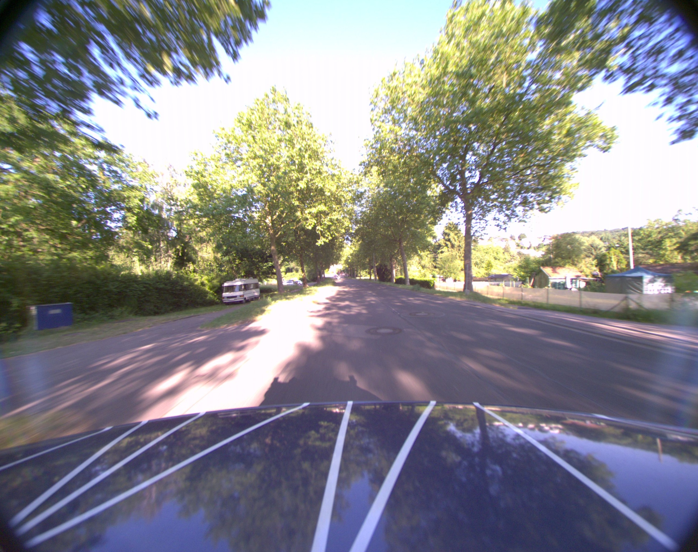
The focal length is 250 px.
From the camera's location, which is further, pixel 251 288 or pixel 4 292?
pixel 251 288

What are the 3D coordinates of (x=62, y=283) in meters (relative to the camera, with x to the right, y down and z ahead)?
(-14.55, 0.23, 12.38)

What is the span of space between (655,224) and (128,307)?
63453mm

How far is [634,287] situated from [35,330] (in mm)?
40255

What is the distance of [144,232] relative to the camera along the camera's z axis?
20309mm

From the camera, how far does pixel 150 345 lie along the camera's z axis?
29.1 feet

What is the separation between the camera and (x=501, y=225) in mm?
18940

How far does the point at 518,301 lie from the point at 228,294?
88.8ft

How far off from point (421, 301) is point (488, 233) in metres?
9.21

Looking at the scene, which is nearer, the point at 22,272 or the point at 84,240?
the point at 22,272

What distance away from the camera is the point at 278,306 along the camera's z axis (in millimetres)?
12186

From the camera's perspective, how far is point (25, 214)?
1156 centimetres

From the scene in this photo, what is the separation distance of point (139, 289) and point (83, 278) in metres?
3.79

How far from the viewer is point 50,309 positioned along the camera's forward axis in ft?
37.8

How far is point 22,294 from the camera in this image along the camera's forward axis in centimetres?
1081

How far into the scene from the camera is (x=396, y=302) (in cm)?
1412

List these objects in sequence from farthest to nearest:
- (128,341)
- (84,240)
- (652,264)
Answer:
(652,264)
(84,240)
(128,341)

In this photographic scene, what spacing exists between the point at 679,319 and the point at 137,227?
31982 mm

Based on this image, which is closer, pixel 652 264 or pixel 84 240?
pixel 84 240

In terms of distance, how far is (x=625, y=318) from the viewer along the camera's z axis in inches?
492

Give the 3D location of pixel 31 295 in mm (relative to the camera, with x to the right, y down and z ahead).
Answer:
(-14674, 757, 11279)

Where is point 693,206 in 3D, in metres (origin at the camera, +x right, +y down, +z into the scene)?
(46.88, -9.80, 33.50)

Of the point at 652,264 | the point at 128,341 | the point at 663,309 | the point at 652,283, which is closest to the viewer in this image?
the point at 128,341
